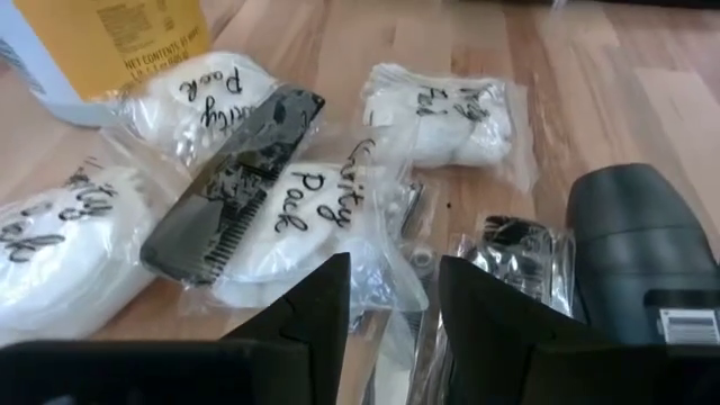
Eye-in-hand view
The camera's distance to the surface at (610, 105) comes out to 9.3 inches.
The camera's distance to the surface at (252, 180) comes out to 5.8 inches.
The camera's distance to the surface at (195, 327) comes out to 5.7 inches.
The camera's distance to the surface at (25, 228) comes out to 5.2 inches.
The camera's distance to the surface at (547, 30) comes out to 11.5 inches.
